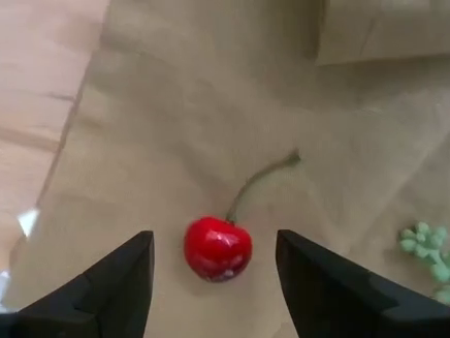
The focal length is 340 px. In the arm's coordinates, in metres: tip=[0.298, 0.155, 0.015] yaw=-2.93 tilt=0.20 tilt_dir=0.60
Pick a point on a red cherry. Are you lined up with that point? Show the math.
Red cherry: pixel (219, 248)
Where the gripper would land: (222, 234)
Offset right in the image ≈ 0.000 m
Offset up in the image ≈ -0.004 m
Image right, in the arm's axes = (cos(yaw), sin(yaw)) = (cos(-2.93), sin(-2.93)) = (-0.978, -0.210)
Image up, in the arm's axes = (-sin(yaw), cos(yaw)) = (0.210, -0.978)
Move = offset right × image right + offset up × image up = 0.000 × (-0.978, -0.210) + (-0.004) × (0.210, -0.978) = (-0.001, 0.004) m
Target = tip + move = (0.298, 0.155) + (-0.001, 0.004) = (0.297, 0.159) m
Distance to move = √((-0.001)² + 0.004²) = 0.004 m
Lined up (within 0.02 m)? 0.004 < 0.02, so yes
